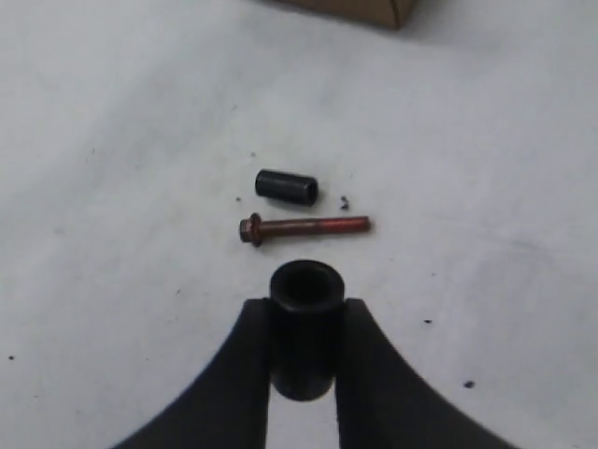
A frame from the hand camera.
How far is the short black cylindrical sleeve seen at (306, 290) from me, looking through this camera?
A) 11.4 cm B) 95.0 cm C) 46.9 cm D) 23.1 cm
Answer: A
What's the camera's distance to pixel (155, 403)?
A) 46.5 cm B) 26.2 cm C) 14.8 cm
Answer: B
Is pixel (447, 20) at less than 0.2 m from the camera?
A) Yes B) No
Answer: B
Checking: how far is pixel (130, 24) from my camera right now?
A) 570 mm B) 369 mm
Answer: B
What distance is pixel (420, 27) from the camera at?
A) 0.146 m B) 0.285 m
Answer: B
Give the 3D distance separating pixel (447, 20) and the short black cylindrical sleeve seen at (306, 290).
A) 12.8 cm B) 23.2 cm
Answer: B
